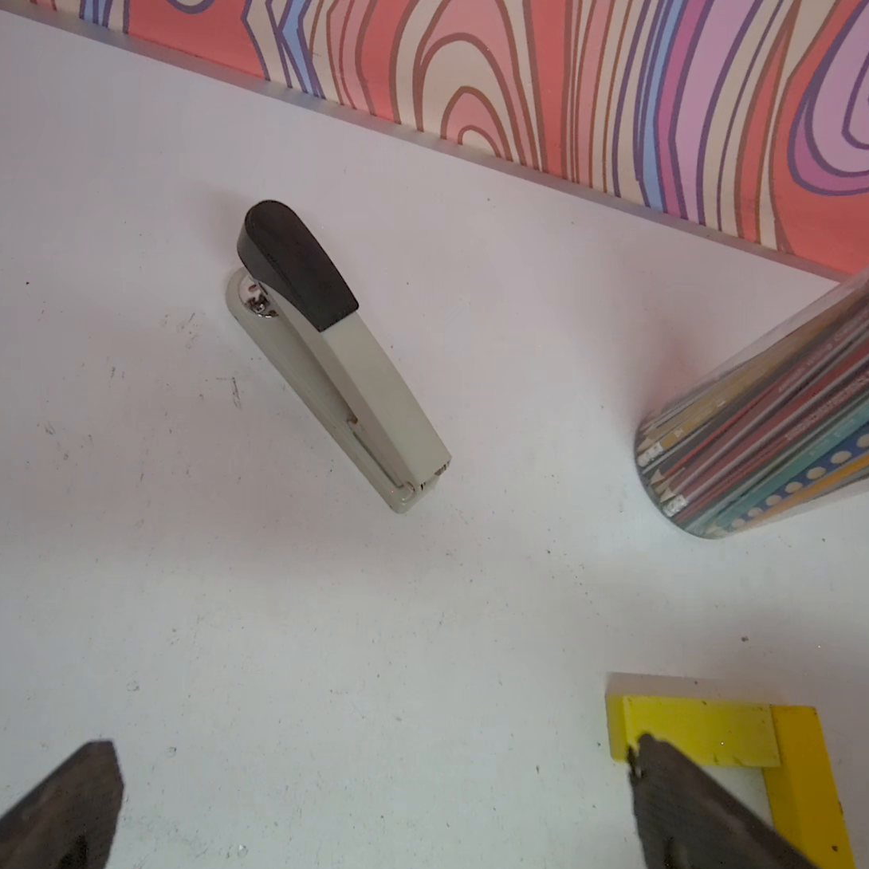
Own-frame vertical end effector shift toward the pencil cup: up
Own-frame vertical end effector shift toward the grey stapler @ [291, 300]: up
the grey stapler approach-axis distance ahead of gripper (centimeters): 18.6
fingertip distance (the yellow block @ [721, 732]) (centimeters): 24.8
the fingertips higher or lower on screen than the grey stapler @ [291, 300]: lower
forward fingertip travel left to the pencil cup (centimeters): 14.6
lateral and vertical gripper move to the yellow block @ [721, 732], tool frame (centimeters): 17.1 right, 13.7 down
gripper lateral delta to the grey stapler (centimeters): 3.6 left
